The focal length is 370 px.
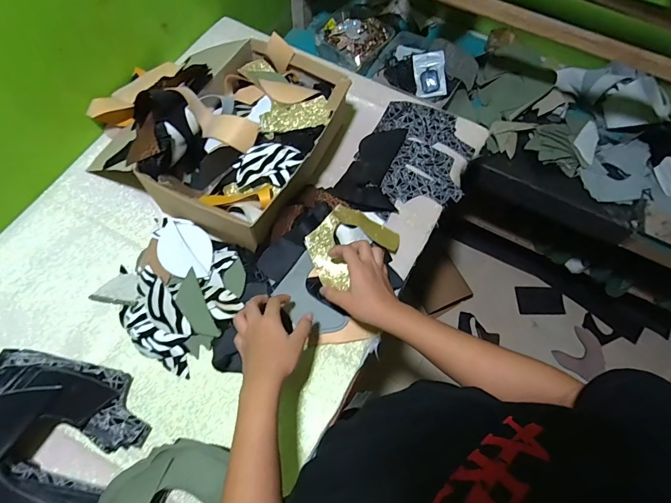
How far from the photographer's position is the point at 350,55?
880 mm

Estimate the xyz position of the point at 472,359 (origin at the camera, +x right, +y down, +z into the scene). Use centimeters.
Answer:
(14.9, 11.8, 41.0)

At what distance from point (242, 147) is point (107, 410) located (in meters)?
0.414

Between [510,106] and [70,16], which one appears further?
[510,106]

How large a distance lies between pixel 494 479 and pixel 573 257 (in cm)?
114.1

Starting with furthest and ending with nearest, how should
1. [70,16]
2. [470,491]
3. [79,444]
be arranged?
[70,16] > [79,444] > [470,491]

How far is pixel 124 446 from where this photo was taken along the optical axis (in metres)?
0.489

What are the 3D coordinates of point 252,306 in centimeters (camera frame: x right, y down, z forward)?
(-11.0, 7.2, 49.4)

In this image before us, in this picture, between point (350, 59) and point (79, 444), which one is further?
point (350, 59)

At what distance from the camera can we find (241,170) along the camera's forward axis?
1.928ft

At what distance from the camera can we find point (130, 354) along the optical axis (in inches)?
21.59

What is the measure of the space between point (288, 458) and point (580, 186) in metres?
0.797

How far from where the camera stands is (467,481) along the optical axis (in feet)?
0.625

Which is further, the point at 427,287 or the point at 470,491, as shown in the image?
the point at 427,287

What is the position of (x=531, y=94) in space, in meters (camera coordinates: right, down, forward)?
(0.454, -0.363, 0.866)

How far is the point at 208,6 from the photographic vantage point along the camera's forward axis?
0.751 meters

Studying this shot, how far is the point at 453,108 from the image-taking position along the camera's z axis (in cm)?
88.8

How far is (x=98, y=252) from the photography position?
0.603 m

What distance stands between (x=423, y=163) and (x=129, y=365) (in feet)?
1.908

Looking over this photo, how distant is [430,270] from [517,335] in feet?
1.226

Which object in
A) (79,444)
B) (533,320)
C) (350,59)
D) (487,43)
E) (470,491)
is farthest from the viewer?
(533,320)

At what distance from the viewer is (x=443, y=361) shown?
426mm

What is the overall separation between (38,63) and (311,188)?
0.440m
